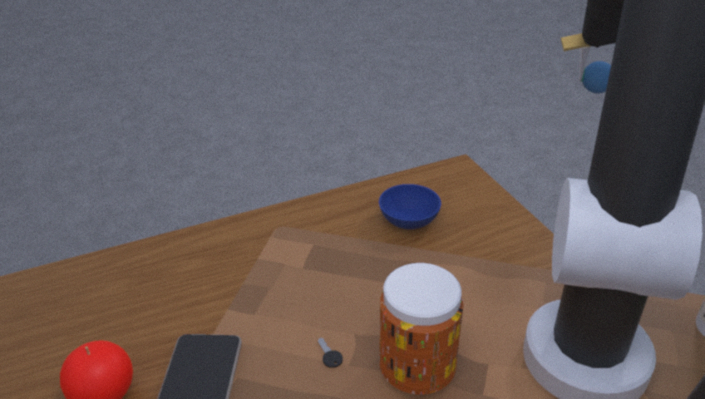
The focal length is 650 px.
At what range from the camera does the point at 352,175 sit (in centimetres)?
221.4

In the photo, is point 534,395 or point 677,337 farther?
point 677,337

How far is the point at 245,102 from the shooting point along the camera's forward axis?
265.7 cm

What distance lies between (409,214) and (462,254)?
0.357 ft

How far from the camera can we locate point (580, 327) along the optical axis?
0.657m

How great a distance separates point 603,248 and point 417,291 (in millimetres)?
181

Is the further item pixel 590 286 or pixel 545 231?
pixel 545 231

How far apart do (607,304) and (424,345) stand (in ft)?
0.590

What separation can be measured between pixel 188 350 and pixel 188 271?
14.6 centimetres

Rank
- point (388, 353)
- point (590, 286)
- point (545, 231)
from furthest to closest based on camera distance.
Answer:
1. point (545, 231)
2. point (388, 353)
3. point (590, 286)

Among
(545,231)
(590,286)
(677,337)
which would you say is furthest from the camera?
(545,231)

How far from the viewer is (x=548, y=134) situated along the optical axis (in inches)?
95.11

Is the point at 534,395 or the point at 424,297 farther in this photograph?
the point at 534,395

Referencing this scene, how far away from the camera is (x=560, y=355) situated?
69.1 centimetres

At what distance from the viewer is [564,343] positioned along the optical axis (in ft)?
2.252

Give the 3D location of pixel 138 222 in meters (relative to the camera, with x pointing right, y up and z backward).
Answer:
(-0.666, -0.071, -2.023)

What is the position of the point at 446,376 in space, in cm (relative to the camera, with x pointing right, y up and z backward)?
(9.9, -18.7, -68.6)

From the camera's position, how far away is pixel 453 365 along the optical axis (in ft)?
2.261

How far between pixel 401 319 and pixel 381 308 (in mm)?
32

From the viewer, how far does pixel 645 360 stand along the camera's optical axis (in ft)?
2.244

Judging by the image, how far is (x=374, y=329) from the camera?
30.37 inches

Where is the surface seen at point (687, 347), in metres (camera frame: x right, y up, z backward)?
(0.383, -0.168, -0.742)

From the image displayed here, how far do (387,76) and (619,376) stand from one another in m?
2.289
